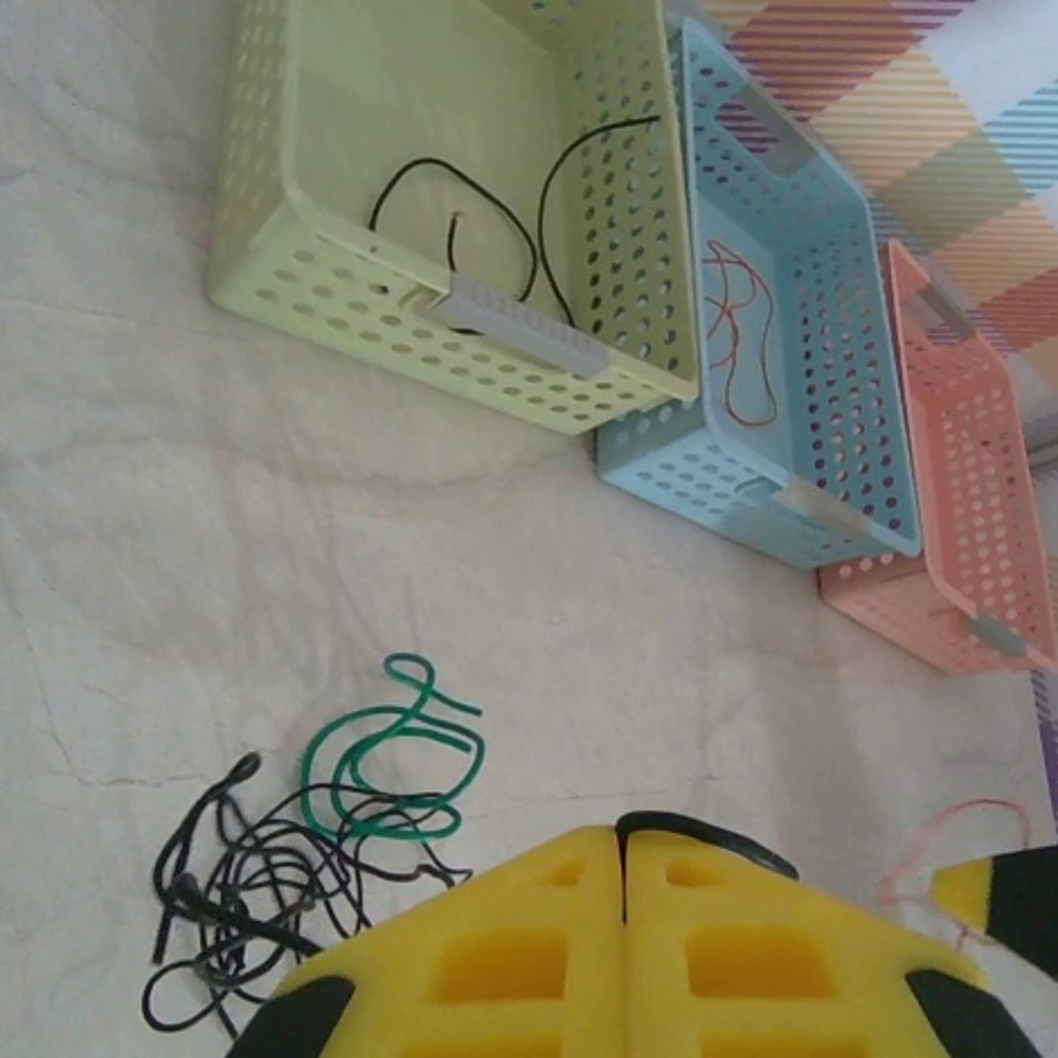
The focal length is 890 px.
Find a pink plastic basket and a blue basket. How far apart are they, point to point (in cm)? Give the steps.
Pink plastic basket: at (969, 606), depth ≈ 55.9 cm
Blue basket: at (813, 440), depth ≈ 61.2 cm
Gap in the image plane ≈ 14.2 cm
Depth gap = 61.2 - 55.9 = 5.3 cm
Distance = √(gap in the image plane² + depth gap²) = √(14.2² + 5.3²) = 15.2 cm
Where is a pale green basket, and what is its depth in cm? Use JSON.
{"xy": [347, 88], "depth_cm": 41.6}
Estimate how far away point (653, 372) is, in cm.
38.7
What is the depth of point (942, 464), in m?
0.790
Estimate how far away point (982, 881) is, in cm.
41.5
